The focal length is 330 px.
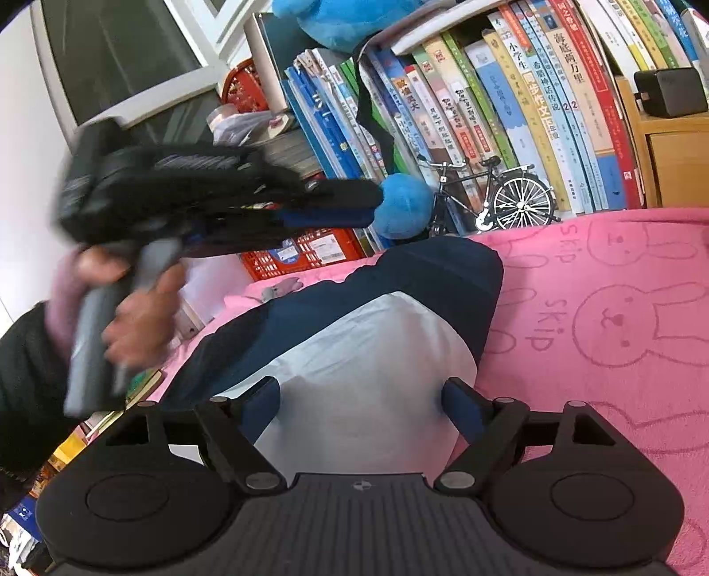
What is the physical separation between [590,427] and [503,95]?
32.4 centimetres

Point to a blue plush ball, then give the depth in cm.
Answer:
(403, 206), 34.2 cm

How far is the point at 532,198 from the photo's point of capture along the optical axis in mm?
290

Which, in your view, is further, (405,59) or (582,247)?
(405,59)

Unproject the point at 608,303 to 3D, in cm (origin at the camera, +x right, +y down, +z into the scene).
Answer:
(15.6, -0.2, 16.8)

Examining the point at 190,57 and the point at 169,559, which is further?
the point at 190,57

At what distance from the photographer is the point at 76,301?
13.5 centimetres

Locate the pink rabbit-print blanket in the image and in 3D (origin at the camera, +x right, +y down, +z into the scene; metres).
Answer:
(620,310), at (0.158, 0.002, 0.158)

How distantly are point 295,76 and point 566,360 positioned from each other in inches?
16.29

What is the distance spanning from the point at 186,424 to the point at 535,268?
0.26m

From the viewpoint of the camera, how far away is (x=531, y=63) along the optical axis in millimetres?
217

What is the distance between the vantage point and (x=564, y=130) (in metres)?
0.24

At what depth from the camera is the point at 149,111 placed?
54.8cm

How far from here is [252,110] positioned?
0.42 meters

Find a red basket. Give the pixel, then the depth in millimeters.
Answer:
[306,253], 534 millimeters

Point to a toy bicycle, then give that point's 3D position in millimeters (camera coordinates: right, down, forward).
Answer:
[496,199], at (139, -111, 313)

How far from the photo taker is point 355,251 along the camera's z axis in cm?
45.5

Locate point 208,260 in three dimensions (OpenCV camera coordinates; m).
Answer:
(-0.331, -0.100, 0.656)

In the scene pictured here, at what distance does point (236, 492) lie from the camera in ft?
0.18

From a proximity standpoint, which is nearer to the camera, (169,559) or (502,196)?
(169,559)

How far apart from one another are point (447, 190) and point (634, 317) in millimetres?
250
